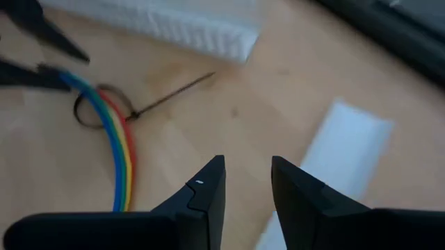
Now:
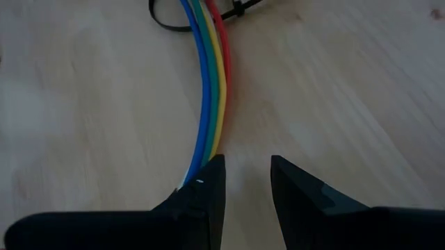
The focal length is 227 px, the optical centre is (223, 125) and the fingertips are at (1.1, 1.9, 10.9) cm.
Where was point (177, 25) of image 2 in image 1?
[93, 124]
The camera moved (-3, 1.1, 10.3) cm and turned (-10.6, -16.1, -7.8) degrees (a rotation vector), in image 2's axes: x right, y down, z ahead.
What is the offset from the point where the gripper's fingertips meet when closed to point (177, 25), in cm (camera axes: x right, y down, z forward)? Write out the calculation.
Match in image 1: (93, 124)
Lens distortion: small
With the camera's turn undone = (93, 124) rotated by (10.6, 16.1, 7.8) degrees = (170, 72)
Disparity in y = 72 − 25 = 47 px
Pixels from centre = 72 − 125 = -53 px
Depth = (focal length × move down − pixels from centre × move ahead) / disparity = (227 × 1.1 − (-53) × 10.3) / 47 = (249.7 − (-545.9)) / 47 = 795.6 / 47 = 16.9 cm
Right of the camera ≈ -3.5 cm
Down from the camera ≈ -7.6 cm
Offset = (right, down, depth) − fingertips = (-3.5, -7.6, 16.9) − (1.1, 1.9, 10.9) = (-4.6, -9.5, 6.0) cm
Is that point where the fingertips would close? no
